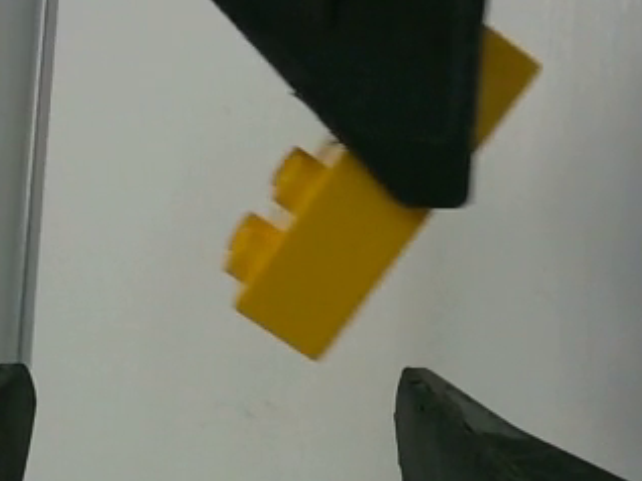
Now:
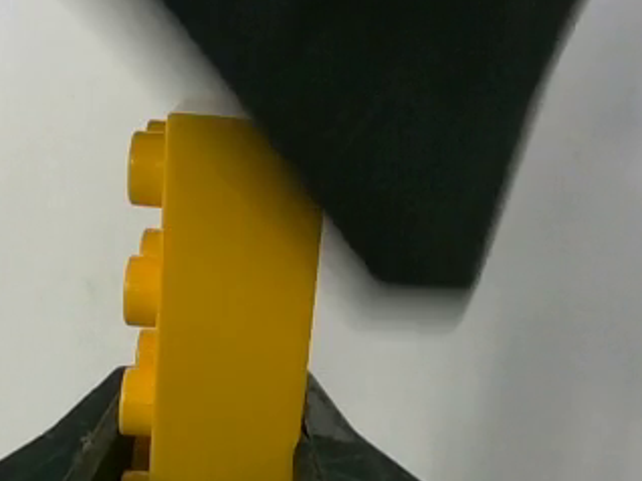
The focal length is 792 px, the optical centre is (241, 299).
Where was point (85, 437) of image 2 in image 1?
on the gripper
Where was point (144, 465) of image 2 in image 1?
moved
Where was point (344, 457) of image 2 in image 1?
on the gripper
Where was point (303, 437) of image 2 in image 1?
on the gripper
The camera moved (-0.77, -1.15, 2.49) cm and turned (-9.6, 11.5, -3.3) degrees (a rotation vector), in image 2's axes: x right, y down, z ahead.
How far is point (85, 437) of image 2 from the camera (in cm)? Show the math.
Match in image 1: it moves with the camera, so can't triangulate
Estimated depth ~ 10.7 cm
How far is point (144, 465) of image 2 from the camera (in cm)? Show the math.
Match in image 1: it moved, so can't triangulate
Estimated depth ~ 12.6 cm
